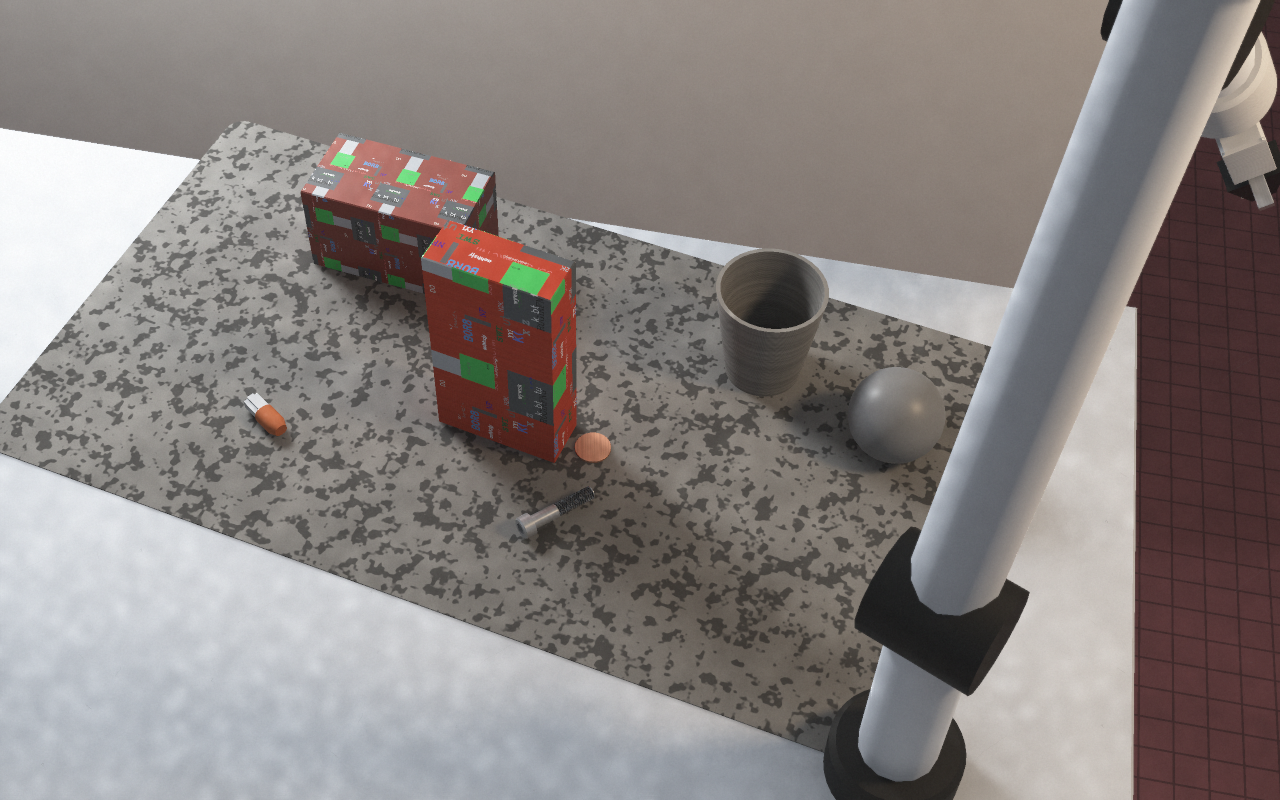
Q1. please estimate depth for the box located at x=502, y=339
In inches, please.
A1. 42.1

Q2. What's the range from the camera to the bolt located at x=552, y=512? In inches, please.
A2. 43.8

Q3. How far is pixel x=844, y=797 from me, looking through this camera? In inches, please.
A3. 38.7

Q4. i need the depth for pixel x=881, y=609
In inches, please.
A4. 33.4

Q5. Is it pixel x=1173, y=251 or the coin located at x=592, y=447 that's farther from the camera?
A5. pixel x=1173, y=251

